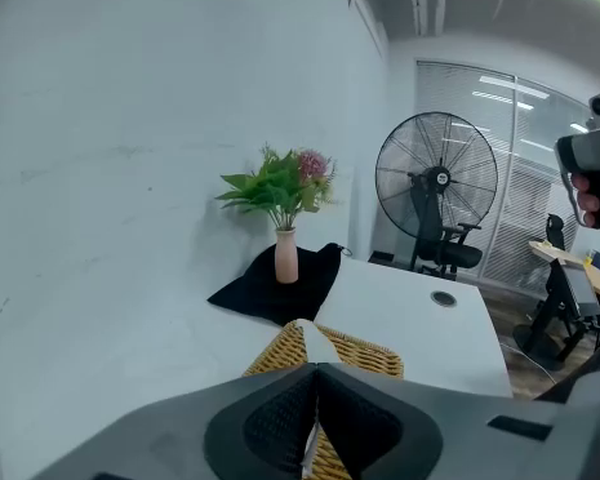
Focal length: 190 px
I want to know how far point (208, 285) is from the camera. 39.4 cm
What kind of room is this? an office
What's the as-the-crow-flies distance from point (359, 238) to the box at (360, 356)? 143.0 cm
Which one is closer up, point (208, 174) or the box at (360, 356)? the box at (360, 356)
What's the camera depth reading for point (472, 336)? 26.0 cm
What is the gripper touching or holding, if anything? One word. Tissue
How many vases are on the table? There is one vase on the table.
